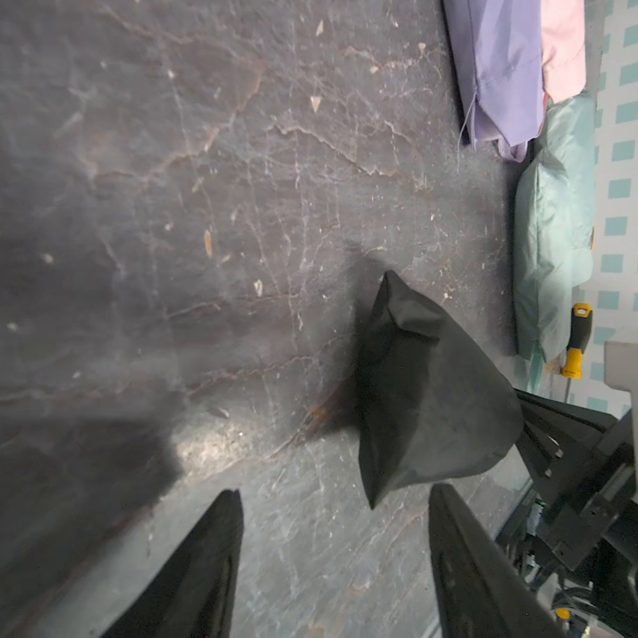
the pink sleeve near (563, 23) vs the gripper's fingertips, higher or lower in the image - higher
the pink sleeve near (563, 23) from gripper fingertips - 319 mm
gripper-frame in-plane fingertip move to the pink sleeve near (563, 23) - right: 158 mm; up: 142 mm
